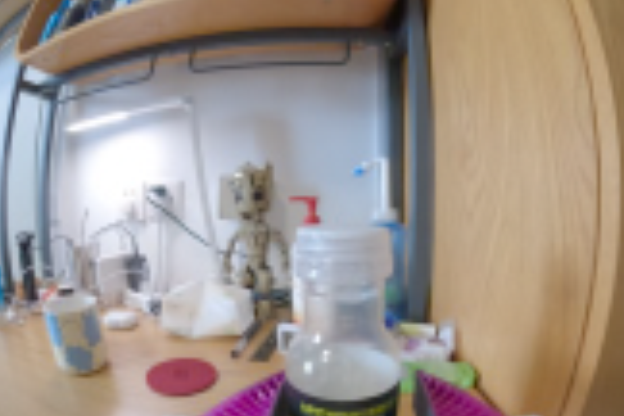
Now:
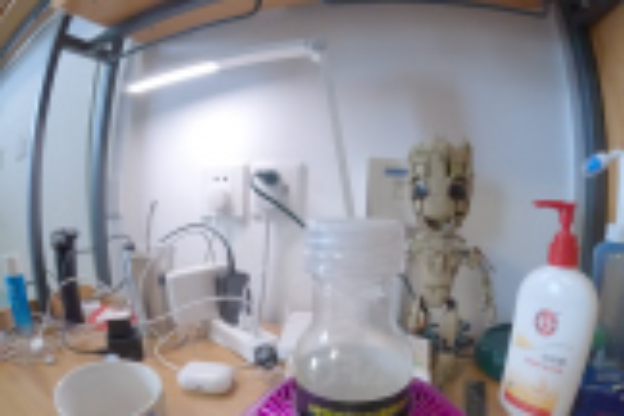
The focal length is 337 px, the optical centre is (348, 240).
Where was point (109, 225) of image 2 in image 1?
[52, 229]
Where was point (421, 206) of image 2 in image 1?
[238, 206]
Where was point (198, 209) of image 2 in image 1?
[114, 215]
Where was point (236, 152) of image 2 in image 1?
[139, 173]
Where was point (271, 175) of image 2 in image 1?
[161, 189]
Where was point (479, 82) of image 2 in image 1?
[304, 114]
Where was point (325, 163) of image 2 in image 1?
[196, 179]
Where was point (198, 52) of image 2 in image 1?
[114, 96]
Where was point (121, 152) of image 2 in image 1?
[59, 172]
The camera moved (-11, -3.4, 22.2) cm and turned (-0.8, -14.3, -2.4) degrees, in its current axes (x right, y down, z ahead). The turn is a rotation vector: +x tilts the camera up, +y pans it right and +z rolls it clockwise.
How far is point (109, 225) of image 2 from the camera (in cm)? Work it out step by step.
Match in image 1: (52, 229)
Lens distortion: too large to triangulate
Depth by eye ≈ 56.2 cm
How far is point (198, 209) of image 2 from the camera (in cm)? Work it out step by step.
Match in image 1: (114, 215)
Lens distortion: too large to triangulate
Depth by eye ≈ 53.0 cm
